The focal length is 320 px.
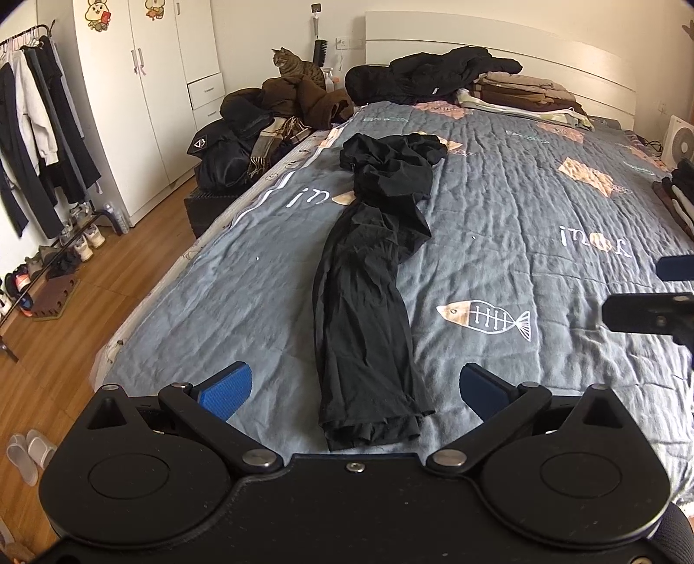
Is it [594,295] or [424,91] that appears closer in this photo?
[594,295]

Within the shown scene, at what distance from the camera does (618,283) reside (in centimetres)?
44.3

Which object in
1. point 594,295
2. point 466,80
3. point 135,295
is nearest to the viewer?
point 594,295

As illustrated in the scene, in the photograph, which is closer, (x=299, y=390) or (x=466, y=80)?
(x=299, y=390)

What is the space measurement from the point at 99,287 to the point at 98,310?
0.230m

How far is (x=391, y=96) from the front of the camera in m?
1.347

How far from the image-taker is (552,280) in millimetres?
456

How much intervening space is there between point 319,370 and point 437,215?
380 millimetres

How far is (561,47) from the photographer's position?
117.2cm

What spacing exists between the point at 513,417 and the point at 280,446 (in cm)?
29.6

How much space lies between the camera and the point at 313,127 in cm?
117.2

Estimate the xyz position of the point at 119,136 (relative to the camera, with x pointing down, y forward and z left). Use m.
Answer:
(-0.985, 1.553, 1.570)

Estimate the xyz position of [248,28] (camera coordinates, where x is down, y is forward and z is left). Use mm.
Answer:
(-1793, 1642, 749)

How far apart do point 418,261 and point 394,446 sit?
0.284 m

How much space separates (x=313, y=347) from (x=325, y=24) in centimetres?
207.7

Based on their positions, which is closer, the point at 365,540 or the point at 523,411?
the point at 365,540

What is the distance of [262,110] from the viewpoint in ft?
3.651

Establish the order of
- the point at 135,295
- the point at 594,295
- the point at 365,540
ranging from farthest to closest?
the point at 135,295
the point at 594,295
the point at 365,540

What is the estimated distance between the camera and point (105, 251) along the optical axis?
1839 millimetres

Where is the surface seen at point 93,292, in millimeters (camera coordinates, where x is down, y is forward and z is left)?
(49, 1528, 1626)

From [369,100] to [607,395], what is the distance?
64.10 inches

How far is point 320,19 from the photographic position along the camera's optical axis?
1.532 meters

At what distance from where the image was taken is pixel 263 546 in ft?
0.124
